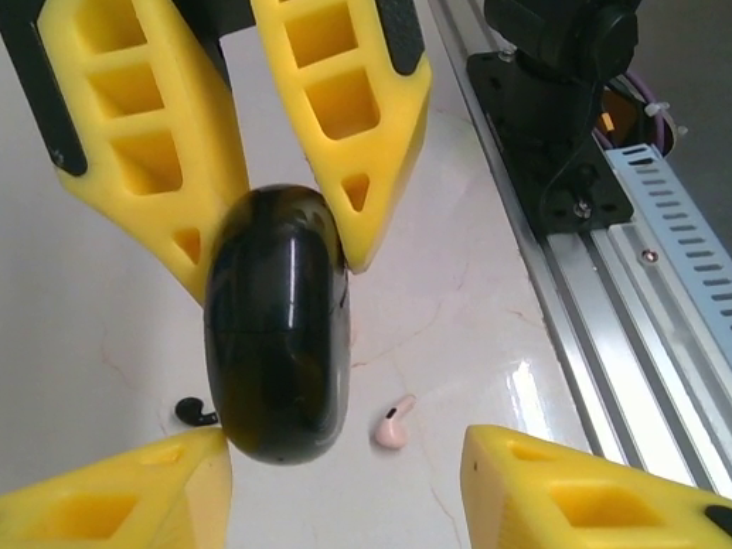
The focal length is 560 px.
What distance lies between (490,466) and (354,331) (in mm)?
258

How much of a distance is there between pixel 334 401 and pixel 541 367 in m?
0.261

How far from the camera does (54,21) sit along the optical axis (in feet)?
0.285

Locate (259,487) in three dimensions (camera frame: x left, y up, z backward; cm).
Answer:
(5.4, -10.8, -28.4)

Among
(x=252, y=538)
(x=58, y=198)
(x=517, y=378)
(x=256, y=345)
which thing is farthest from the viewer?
(x=58, y=198)

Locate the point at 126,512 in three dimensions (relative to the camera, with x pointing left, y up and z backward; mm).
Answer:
(29, -29, -68)

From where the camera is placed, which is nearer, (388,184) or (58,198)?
(388,184)

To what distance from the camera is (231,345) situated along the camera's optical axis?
3.13 inches

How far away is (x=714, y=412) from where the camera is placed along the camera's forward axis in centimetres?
31.0

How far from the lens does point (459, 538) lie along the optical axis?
0.895 feet

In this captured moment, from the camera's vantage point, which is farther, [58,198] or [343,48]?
[58,198]

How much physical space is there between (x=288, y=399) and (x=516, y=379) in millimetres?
261

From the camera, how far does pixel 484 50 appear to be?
0.505 meters

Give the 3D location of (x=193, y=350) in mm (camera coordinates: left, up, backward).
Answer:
(103, -45, -328)

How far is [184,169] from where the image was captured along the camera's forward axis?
0.093m

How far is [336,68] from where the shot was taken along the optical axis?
90mm

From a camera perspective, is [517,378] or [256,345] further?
[517,378]

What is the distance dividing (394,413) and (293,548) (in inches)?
3.18

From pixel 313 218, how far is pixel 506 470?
4.7 centimetres

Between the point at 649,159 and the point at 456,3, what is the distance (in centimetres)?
25.7

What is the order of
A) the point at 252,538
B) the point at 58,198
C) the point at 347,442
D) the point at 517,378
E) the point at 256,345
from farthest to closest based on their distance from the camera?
1. the point at 58,198
2. the point at 517,378
3. the point at 347,442
4. the point at 252,538
5. the point at 256,345

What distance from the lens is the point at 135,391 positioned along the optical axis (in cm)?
31.3

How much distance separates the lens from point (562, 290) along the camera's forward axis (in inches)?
13.95
